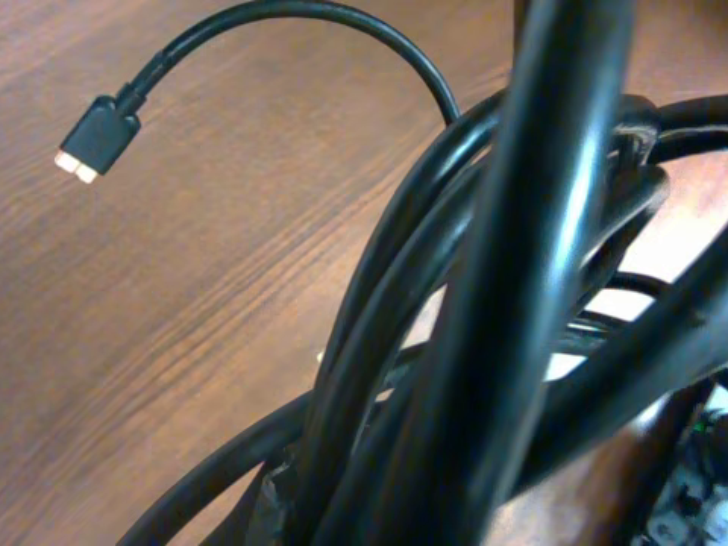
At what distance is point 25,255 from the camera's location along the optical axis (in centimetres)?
34.6

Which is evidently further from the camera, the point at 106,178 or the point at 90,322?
the point at 106,178

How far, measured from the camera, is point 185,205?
0.386m

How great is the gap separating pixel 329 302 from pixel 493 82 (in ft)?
0.949

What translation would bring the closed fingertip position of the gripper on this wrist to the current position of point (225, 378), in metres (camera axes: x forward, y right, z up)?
(0.259, -0.097, -0.043)

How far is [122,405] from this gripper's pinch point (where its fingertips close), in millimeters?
294

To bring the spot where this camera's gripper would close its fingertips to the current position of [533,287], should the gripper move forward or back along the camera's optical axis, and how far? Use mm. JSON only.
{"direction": "back", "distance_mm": 49}

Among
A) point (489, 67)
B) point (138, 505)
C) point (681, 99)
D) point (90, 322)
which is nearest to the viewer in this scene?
point (138, 505)

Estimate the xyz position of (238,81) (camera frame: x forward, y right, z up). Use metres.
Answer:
(0.431, -0.111, 0.170)

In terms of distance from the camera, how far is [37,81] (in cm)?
38.7

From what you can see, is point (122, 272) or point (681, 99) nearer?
point (122, 272)

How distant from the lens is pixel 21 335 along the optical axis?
1.082 ft

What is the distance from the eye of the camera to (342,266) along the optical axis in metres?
0.403

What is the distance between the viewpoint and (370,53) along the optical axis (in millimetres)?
475

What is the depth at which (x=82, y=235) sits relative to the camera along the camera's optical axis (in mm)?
360

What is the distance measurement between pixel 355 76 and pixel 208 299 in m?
0.251

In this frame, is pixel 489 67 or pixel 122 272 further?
pixel 489 67

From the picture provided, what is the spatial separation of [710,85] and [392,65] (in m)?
0.389

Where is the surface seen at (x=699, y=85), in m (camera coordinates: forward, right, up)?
(0.576, 0.386, 0.216)

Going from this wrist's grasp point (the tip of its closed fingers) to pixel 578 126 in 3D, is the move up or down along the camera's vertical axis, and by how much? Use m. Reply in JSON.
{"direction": "up", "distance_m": 0.047}

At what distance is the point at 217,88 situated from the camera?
42.4 cm

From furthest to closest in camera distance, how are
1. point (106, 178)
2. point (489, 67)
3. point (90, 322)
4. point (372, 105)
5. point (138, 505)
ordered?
point (489, 67) → point (372, 105) → point (106, 178) → point (90, 322) → point (138, 505)

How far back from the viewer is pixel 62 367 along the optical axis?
1.084 ft

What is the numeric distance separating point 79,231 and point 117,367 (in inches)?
4.25

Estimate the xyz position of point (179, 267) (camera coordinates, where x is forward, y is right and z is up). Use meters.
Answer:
(0.370, -0.141, 0.004)

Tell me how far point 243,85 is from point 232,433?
0.959 ft

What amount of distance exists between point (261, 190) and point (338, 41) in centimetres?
17.8
